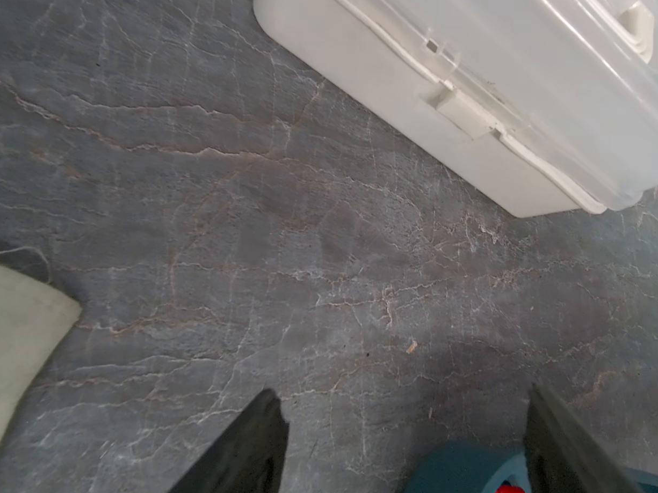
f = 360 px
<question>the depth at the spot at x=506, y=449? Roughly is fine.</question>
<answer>I'd estimate 25 cm.</answer>
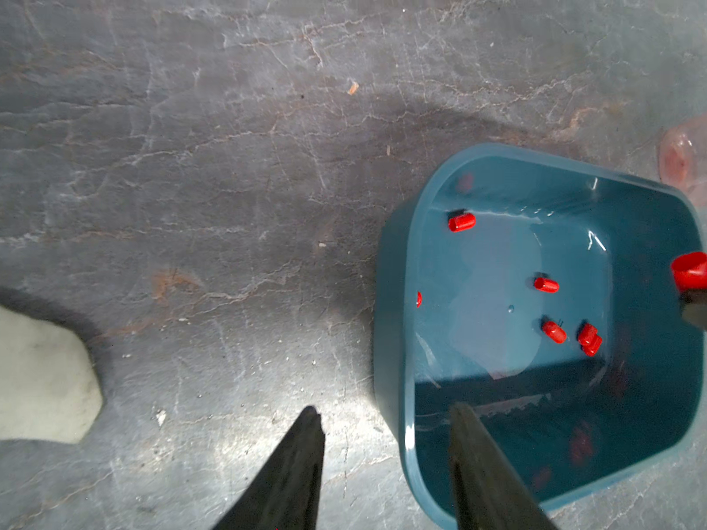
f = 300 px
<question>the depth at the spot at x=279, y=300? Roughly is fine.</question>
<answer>I'd estimate 16 cm.</answer>
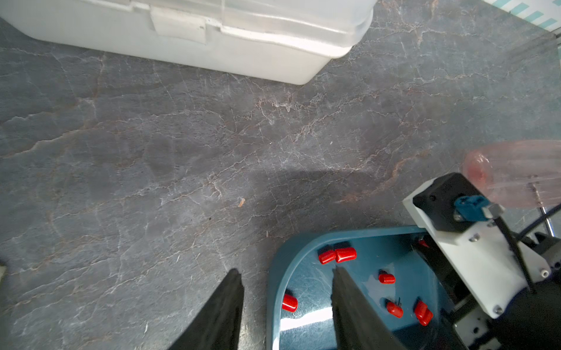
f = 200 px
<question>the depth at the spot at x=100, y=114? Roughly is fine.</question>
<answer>I'd estimate 16 cm.</answer>
